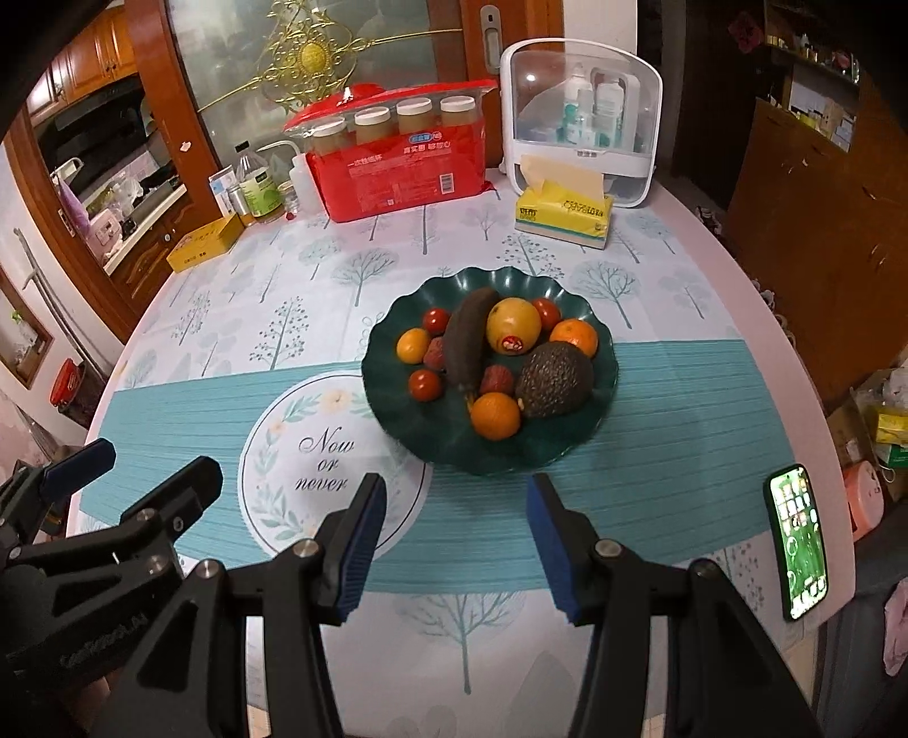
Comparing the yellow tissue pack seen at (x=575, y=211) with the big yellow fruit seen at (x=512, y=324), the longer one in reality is the yellow tissue pack.
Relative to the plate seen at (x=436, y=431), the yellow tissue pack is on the right in the image.
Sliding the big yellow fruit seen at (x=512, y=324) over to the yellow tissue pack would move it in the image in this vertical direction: up.
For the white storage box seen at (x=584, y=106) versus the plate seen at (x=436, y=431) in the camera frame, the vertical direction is up.
